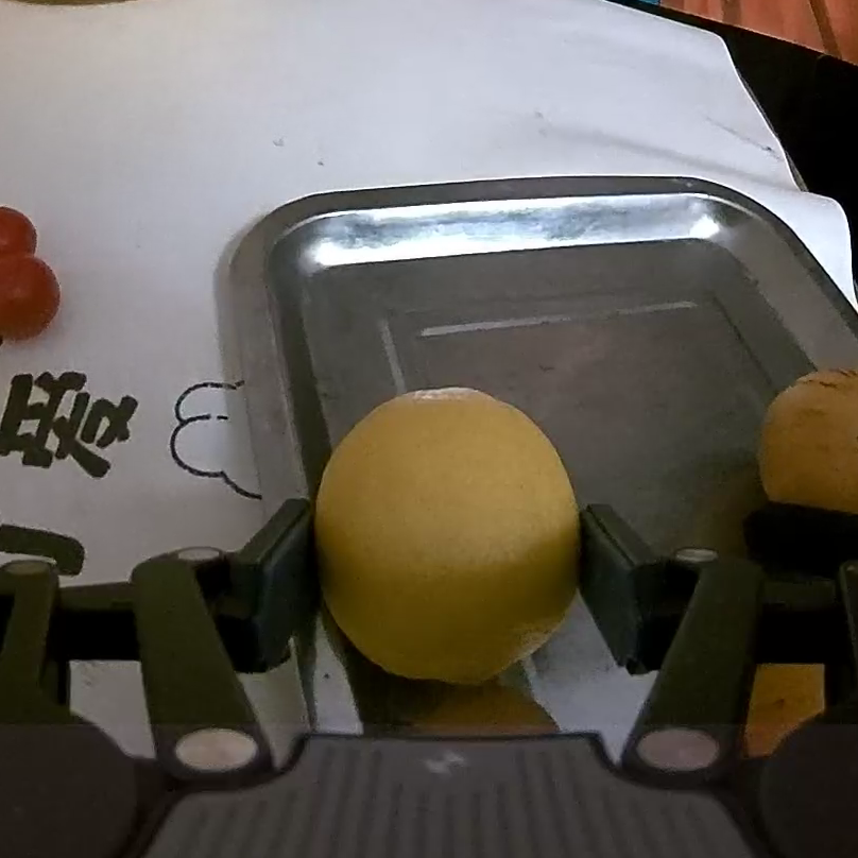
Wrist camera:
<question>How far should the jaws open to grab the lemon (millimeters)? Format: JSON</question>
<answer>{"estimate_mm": 47}</answer>
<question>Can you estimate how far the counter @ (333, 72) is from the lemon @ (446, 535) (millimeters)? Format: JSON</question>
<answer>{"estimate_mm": 270}</answer>
